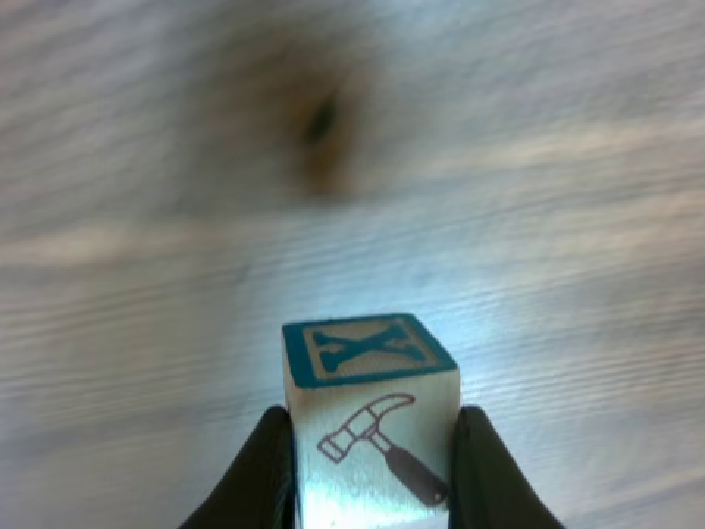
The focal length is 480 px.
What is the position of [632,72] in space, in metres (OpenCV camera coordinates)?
(0.078, -0.054, 0.130)

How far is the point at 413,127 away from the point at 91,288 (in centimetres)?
11.2

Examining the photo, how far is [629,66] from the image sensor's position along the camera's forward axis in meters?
0.129

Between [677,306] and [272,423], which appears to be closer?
[272,423]

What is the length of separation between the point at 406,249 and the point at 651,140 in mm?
80

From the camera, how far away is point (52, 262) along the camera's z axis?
0.150 metres

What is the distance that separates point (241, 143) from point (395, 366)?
0.267 ft

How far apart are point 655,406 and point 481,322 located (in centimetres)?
8.8

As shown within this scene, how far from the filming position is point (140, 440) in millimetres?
183

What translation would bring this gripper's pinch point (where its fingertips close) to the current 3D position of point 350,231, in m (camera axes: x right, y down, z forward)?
(-0.003, -0.044, 0.053)

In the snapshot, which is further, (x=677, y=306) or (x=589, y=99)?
(x=677, y=306)

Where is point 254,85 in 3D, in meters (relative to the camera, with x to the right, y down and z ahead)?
(-0.026, -0.048, 0.129)

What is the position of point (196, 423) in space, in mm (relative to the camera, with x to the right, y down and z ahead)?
(-59, 60, 181)

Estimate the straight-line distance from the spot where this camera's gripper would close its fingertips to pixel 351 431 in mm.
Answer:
12

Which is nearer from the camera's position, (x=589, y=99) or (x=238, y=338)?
(x=589, y=99)

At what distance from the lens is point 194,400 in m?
0.176

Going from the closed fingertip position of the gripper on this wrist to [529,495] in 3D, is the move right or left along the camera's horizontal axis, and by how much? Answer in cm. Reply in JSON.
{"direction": "right", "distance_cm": 2.1}

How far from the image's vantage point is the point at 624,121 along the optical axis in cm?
13.6

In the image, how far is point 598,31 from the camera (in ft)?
0.410

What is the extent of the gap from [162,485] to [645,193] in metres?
0.208

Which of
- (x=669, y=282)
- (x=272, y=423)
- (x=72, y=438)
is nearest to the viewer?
(x=272, y=423)

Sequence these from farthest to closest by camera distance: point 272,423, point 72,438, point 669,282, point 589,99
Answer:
1. point 72,438
2. point 669,282
3. point 589,99
4. point 272,423

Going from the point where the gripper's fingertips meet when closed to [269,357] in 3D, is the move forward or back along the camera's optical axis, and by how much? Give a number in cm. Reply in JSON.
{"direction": "forward", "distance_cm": 7.3}

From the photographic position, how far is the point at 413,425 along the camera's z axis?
3.33 inches

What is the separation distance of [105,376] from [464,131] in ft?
0.479

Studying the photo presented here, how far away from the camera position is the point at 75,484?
0.630ft

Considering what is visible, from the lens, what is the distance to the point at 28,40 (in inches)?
4.82
